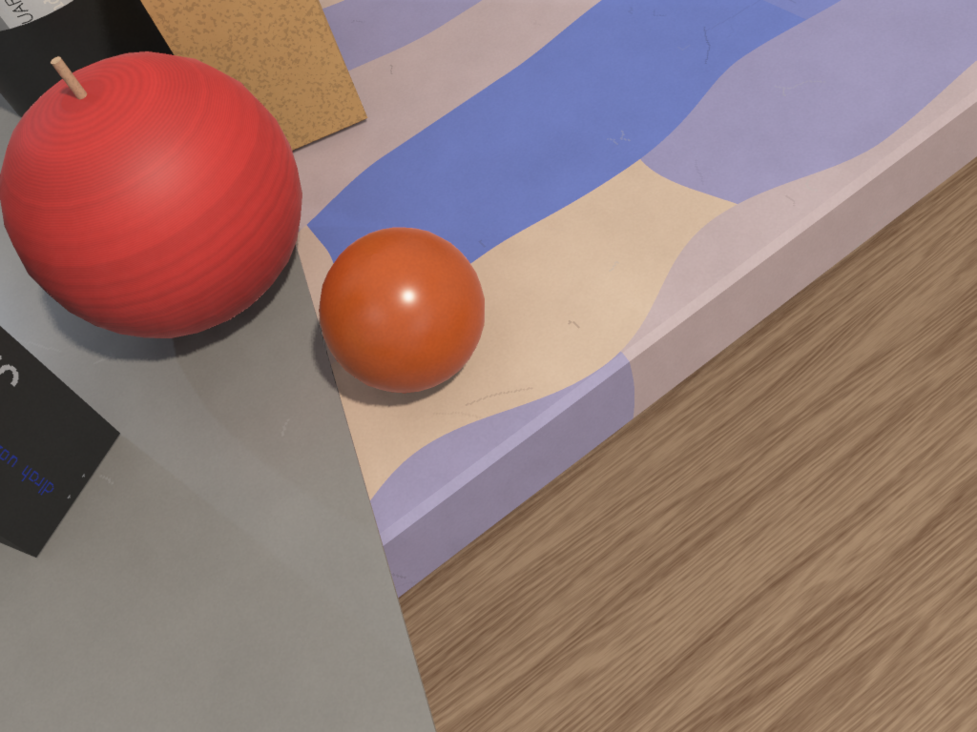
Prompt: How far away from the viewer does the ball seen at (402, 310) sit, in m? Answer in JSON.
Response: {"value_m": 0.203}

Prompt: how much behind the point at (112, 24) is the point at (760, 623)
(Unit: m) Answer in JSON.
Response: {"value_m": 0.503}

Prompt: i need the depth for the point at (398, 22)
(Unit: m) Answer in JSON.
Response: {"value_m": 0.326}

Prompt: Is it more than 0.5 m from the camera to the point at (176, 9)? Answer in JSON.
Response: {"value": false}

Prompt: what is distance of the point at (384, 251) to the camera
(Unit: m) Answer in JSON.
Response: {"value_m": 0.207}

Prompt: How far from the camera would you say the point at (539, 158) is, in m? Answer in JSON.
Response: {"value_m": 0.270}

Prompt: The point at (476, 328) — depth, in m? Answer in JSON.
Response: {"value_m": 0.215}

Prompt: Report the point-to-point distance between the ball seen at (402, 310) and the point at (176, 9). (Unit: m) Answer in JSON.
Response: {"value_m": 0.118}

